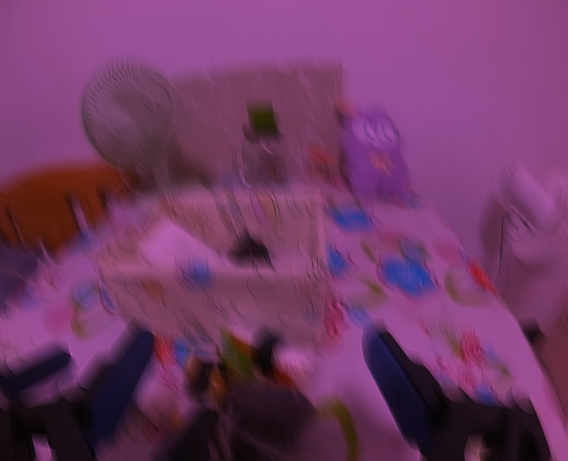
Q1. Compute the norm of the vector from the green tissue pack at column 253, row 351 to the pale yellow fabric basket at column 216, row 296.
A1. Just about 51 mm.

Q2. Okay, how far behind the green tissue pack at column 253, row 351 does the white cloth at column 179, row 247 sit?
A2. The white cloth at column 179, row 247 is farther by 108 mm.

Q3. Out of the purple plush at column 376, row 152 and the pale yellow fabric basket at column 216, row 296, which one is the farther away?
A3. The purple plush is farther.

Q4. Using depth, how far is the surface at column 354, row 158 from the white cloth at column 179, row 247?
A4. They're about 406 mm apart.

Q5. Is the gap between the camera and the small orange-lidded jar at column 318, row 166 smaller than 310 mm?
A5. No

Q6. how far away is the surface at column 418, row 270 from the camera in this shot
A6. Around 338 mm.

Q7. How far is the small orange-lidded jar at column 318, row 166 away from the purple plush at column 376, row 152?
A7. ~129 mm

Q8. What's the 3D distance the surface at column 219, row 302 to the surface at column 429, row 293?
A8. Just about 237 mm.

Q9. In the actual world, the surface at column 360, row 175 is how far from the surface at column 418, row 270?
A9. Roughly 261 mm in a straight line.

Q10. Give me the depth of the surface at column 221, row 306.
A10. About 211 mm from the camera.

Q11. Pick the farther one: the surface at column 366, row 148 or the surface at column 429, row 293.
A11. I'd go with the surface at column 366, row 148.

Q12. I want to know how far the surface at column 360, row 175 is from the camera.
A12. Looks like 545 mm.

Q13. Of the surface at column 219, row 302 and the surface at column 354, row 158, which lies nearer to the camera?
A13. Looks like the surface at column 219, row 302.

